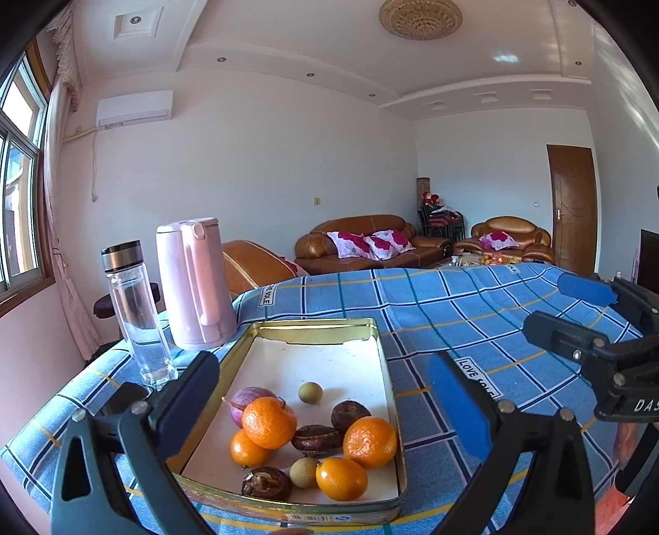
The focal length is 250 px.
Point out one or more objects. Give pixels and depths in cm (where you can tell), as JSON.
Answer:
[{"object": "purple fruit", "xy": [247, 401]}, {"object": "desk", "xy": [474, 313], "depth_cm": 43.3}]

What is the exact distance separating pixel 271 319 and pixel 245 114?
269.4 centimetres

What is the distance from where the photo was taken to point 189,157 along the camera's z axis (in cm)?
199.9

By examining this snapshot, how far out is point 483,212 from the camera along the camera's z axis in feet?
11.587

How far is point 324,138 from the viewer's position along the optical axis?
2.938m

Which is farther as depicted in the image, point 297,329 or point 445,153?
point 445,153

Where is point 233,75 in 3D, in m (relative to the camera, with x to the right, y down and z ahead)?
(-0.994, -2.323, 1.998)

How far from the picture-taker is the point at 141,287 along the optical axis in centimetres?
28.2

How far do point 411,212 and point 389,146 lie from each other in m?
1.273

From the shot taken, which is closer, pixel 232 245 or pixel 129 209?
pixel 232 245

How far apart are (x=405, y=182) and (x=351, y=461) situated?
4.622 m

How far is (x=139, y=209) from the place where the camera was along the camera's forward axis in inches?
71.04

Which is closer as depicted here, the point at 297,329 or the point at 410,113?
the point at 297,329

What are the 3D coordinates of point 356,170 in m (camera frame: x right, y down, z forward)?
(0.496, -1.593, 3.340)

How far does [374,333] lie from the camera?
0.371 m

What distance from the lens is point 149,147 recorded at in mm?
1716

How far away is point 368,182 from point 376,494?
3.812 metres

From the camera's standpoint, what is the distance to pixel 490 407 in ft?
0.202
